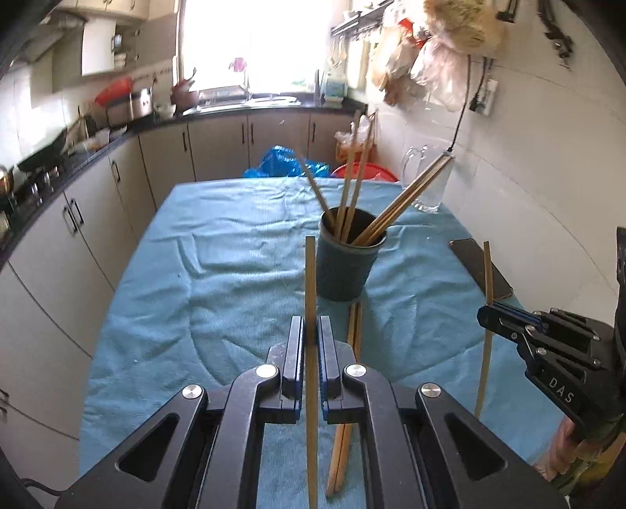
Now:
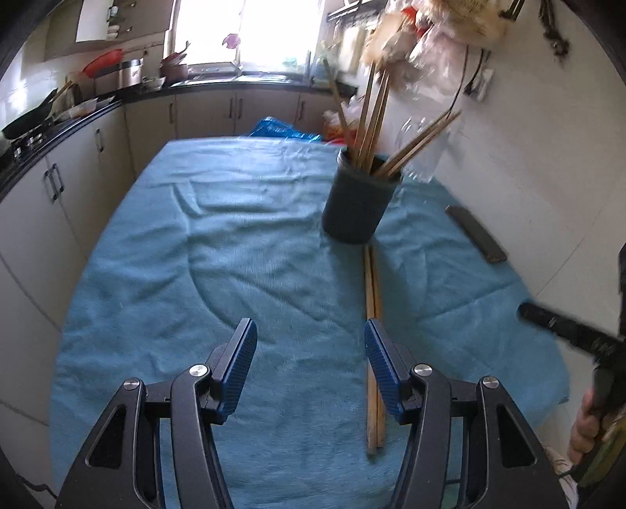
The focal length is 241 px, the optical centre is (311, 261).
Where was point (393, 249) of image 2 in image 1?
[382, 303]
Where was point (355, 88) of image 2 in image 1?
[365, 105]
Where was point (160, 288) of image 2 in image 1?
[166, 348]
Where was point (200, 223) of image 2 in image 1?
[200, 283]
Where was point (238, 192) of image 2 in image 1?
[235, 248]
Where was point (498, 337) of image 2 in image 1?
[485, 389]
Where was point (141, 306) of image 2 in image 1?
[151, 363]
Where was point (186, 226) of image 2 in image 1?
[187, 286]
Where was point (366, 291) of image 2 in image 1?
hidden
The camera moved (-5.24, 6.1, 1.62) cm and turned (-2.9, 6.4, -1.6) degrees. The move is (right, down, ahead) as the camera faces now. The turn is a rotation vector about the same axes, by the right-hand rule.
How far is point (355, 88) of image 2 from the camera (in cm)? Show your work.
In image 1: (365, 105)
Lens distortion: too large to triangulate
Depth by eye ≈ 121.5 cm
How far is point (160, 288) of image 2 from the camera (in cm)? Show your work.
In image 1: (166, 348)
Lens distortion: too large to triangulate
Depth by eye ≈ 20.9 cm
